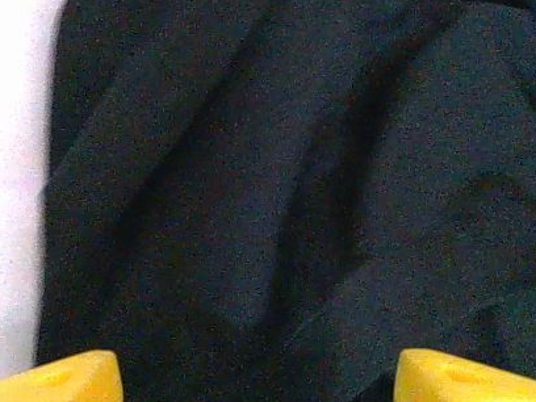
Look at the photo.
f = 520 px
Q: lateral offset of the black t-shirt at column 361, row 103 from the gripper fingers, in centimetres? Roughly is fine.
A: 4 cm to the right.
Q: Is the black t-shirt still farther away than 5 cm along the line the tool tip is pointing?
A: Yes.
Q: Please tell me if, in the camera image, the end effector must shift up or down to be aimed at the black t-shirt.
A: Up.
